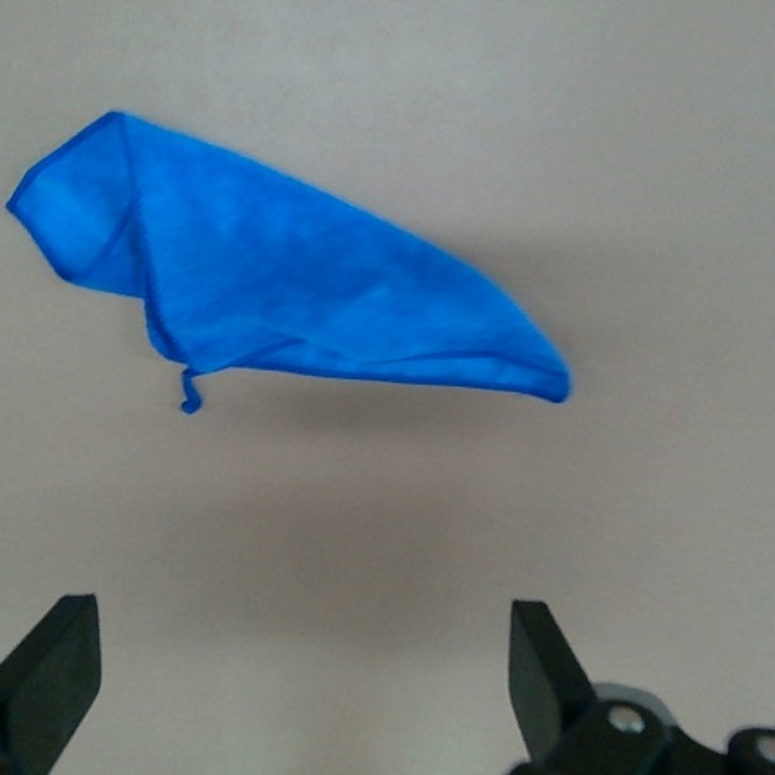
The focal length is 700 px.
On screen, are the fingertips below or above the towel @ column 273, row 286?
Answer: below
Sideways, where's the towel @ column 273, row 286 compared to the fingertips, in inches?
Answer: left: 1.6 in
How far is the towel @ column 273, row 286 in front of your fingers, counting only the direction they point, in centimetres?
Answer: 29.6 cm
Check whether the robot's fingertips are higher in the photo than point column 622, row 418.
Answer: no
